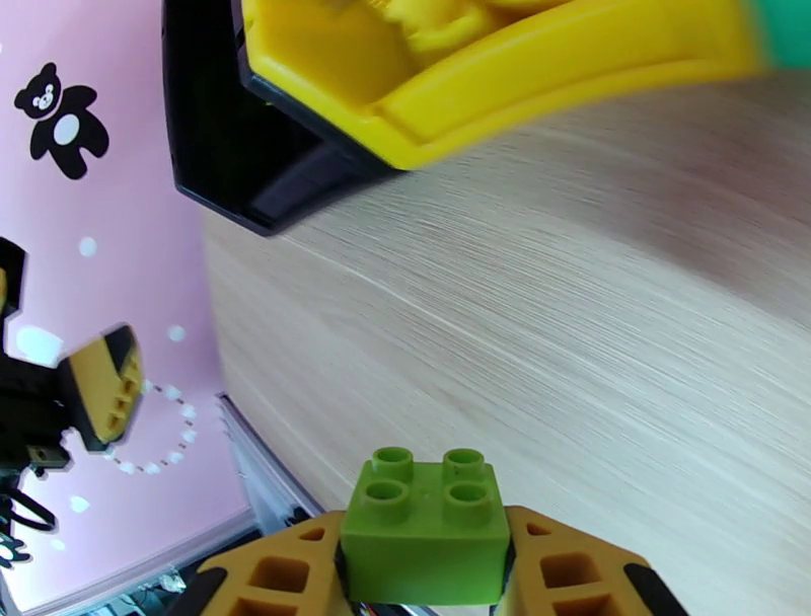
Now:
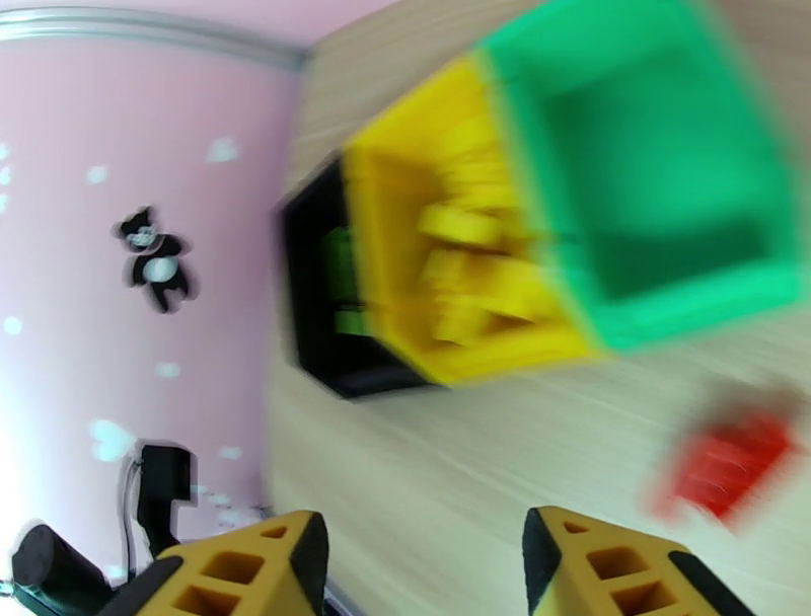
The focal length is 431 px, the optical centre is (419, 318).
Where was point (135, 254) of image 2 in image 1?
[37, 120]
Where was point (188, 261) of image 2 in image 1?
[91, 113]
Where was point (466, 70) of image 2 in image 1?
out of view
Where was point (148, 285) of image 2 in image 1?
[53, 152]
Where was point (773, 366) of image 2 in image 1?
out of view
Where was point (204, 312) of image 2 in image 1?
[115, 167]
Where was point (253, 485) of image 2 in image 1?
[210, 369]
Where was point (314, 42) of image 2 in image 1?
out of view
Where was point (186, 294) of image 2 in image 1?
[95, 150]
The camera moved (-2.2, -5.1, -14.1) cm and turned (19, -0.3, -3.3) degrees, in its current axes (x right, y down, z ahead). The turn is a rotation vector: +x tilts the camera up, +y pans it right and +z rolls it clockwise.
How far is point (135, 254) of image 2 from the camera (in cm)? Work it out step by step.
Match in image 1: (37, 120)
Lens distortion: too large to triangulate
Depth by eye ≈ 44.4 cm
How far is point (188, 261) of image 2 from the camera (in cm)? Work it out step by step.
Match in image 1: (91, 113)
Lens distortion: too large to triangulate
Depth by eye ≈ 49.9 cm
